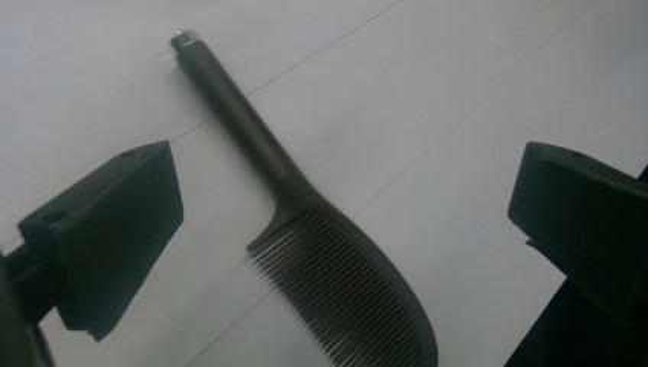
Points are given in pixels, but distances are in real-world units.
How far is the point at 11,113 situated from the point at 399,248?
0.210 meters

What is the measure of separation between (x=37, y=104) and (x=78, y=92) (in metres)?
0.019

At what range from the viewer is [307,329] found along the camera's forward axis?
0.159 metres

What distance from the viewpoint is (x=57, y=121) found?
0.551ft

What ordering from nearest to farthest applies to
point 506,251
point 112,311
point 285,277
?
1. point 112,311
2. point 285,277
3. point 506,251

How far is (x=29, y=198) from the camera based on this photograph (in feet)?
0.507

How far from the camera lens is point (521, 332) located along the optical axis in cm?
17.8

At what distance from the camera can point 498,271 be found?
0.186 meters

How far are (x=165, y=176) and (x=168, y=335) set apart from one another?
0.331ft

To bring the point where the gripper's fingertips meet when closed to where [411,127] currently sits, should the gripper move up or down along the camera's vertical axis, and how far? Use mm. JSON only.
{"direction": "up", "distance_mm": 30}

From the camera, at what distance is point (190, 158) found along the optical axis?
174 mm

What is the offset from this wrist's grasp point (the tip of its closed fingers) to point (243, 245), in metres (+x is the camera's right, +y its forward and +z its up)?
(-0.045, 0.058, -0.035)

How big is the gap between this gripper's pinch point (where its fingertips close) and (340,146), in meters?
0.086

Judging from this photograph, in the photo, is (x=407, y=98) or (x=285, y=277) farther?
(x=407, y=98)

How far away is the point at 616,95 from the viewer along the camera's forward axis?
0.807ft

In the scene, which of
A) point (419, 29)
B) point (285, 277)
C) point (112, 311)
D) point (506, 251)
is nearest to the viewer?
point (112, 311)

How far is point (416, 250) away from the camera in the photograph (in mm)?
181

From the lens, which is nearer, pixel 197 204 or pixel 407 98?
pixel 197 204

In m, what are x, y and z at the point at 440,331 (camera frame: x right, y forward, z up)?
(0.060, 0.170, -0.076)

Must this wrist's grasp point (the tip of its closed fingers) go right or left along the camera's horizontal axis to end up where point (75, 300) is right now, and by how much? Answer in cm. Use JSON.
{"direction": "left", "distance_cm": 4.8}

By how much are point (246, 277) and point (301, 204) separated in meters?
0.045

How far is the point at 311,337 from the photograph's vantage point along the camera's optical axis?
0.158 metres

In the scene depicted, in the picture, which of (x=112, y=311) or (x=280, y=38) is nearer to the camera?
(x=112, y=311)

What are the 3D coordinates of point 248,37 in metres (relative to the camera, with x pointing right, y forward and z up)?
(-0.047, 0.204, 0.090)

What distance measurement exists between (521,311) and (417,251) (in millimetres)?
67

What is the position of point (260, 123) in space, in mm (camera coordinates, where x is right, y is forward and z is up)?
(-34, 176, 32)

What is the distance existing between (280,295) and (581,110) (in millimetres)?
243
